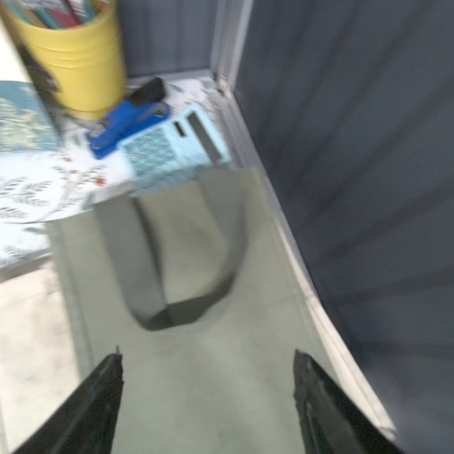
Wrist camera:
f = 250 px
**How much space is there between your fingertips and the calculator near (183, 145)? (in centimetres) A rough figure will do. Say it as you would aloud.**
Thirty-five centimetres

